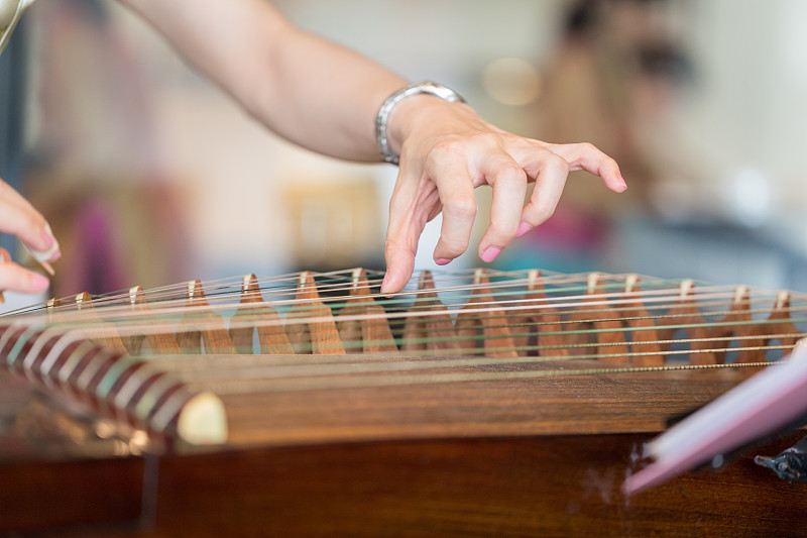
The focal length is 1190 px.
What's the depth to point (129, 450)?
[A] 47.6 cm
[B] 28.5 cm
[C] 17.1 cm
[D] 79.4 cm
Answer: [A]
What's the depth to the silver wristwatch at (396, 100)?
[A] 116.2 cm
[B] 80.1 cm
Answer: [B]
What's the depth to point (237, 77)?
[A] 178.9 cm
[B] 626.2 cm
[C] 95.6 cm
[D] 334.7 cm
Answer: [C]
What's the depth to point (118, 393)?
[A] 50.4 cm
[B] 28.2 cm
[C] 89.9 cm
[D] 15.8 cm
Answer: [A]
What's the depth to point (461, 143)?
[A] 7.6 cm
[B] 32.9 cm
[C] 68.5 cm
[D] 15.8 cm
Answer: [C]
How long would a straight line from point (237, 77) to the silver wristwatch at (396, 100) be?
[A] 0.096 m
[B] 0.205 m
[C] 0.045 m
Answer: [B]
